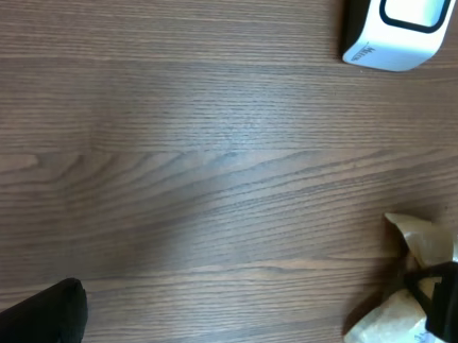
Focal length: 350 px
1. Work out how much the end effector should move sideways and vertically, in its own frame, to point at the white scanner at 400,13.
Right by 13.0 cm and up by 6.9 cm.
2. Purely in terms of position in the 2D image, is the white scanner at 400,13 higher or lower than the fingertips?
Higher.
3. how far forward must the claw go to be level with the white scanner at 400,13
About 29.0 cm.
